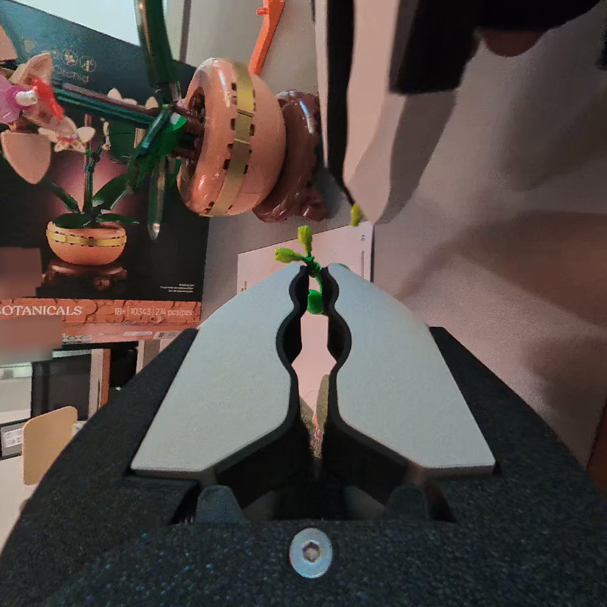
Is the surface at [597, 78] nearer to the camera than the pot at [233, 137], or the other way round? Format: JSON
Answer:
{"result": "surface at [597, 78]"}
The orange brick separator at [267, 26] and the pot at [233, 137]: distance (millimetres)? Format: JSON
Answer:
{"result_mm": 171}
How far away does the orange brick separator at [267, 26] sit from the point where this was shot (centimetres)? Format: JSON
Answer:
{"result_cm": 27.9}
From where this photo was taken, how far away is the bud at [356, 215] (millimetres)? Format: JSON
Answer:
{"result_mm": 123}
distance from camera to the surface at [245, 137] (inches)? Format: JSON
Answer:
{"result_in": 6.9}
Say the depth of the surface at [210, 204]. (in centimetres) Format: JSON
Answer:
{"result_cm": 19.6}
